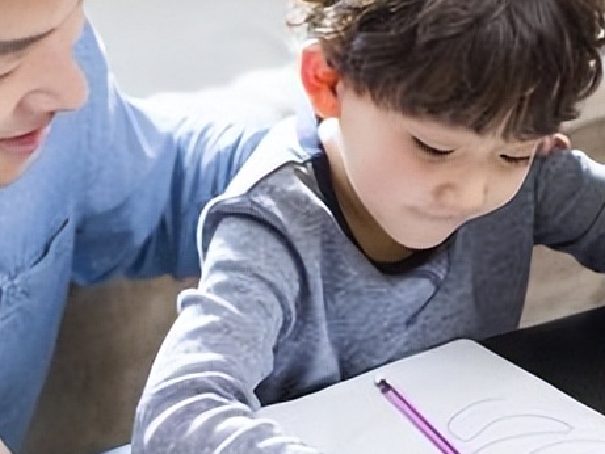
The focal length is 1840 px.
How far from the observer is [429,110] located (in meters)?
1.03

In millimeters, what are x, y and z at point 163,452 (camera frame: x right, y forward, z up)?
(-71, 953, -115)

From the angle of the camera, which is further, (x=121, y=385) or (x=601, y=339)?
(x=121, y=385)

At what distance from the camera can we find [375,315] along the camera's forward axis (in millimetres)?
1122

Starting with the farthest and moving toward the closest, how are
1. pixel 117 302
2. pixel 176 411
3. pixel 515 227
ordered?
pixel 117 302
pixel 515 227
pixel 176 411

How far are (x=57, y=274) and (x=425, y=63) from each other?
0.39 metres

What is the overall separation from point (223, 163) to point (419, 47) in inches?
12.8

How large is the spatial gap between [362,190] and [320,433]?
0.51 ft

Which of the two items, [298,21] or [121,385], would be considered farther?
[121,385]

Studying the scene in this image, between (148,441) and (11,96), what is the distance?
0.21 m

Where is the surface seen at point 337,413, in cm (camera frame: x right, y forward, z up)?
(2, 103, -10)

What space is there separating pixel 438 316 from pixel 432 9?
0.73 feet

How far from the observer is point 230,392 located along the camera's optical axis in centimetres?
99

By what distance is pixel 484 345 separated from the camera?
1113 millimetres

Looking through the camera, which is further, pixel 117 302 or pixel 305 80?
pixel 117 302

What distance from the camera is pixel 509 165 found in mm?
1075

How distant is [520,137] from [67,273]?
0.42 meters

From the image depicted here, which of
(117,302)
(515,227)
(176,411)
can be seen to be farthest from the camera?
(117,302)

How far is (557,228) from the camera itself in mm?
1200

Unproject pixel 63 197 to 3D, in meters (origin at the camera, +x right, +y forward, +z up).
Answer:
(-0.16, 1.28, 0.02)

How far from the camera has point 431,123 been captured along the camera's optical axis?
1.04m

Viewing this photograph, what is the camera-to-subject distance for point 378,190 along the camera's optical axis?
3.54 feet

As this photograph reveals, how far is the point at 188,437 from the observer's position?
3.11ft
